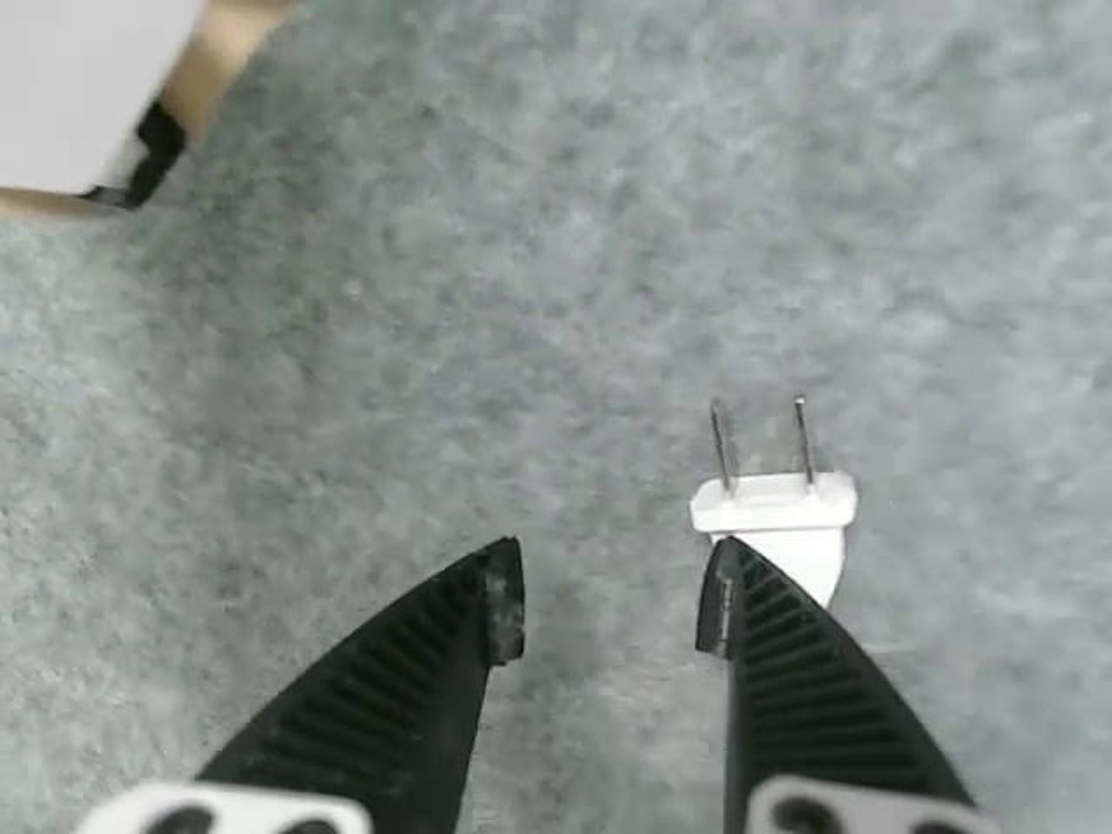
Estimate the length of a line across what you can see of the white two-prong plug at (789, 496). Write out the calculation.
Physical span ≈ 2.3 cm
Endpoints: (711, 480), (855, 511)
Span in pixels = √((855 - 711)² + (511 - 480)²) = 147 px
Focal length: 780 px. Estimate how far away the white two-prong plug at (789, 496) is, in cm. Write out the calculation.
Distance from the camera = focal length × physical span / span in pixels = 780 × 2.3 / 147 = 12.2 cm
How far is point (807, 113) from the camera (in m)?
0.11
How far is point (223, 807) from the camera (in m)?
0.07
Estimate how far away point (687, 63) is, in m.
0.12
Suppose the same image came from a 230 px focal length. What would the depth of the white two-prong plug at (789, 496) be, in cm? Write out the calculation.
Distance from the camera = focal length × physical span / span in pixels = 230 × 2.3 / 147 = 3.6 cm
